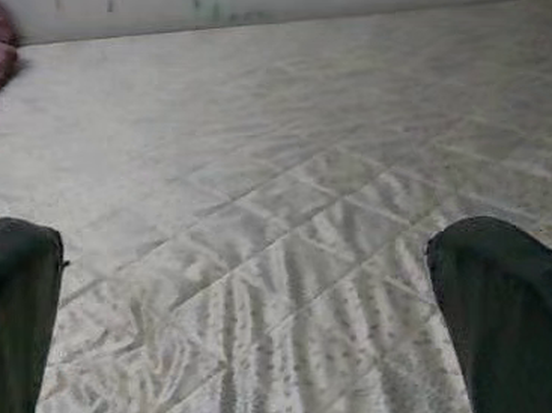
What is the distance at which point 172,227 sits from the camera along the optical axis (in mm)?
731

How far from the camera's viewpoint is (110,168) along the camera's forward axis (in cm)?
84.8

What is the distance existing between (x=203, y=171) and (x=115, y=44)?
1.831ft

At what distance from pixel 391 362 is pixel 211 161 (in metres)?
0.400

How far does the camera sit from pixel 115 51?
121.1 cm

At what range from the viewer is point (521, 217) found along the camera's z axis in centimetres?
72.4

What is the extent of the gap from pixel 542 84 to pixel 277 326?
626 millimetres

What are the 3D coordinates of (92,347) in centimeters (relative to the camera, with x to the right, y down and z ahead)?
(-17.9, 13.8, 58.3)

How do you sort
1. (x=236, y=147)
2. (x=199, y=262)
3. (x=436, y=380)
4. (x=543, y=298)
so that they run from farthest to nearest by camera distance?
(x=236, y=147) → (x=199, y=262) → (x=436, y=380) → (x=543, y=298)

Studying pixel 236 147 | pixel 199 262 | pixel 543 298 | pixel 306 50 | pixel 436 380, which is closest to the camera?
pixel 543 298

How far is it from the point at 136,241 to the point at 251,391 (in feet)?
0.848

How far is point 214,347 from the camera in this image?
57.8 centimetres

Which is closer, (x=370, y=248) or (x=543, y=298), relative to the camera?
(x=543, y=298)

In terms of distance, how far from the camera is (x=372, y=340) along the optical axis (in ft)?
1.905

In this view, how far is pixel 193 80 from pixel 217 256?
48.0cm

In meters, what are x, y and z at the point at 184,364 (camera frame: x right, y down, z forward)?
(-0.086, 0.147, 0.565)

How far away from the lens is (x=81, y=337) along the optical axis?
59.5cm

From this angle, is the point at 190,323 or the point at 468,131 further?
the point at 468,131

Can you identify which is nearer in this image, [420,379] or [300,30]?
[420,379]

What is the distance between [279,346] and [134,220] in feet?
0.890

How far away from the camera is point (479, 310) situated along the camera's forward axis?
93 mm

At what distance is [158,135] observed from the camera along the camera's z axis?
915mm

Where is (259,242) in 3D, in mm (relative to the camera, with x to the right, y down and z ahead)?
(-20, 42, 703)
